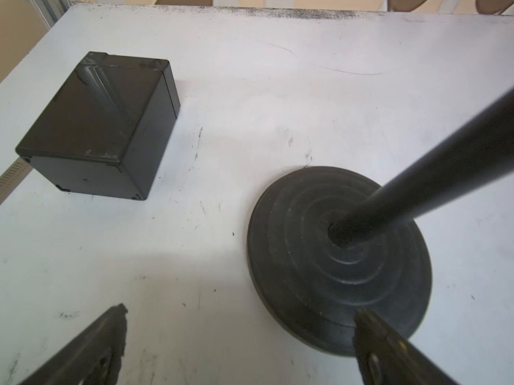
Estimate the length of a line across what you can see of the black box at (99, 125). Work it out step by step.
Actual size ≈ 10.9 cm
Edges: (74, 192), (125, 56)
Apparent size = √((125 − 74)² + (192 − 56)²) = 145 px
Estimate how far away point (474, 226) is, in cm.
16.3
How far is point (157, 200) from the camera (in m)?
0.174
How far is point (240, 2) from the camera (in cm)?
34.9
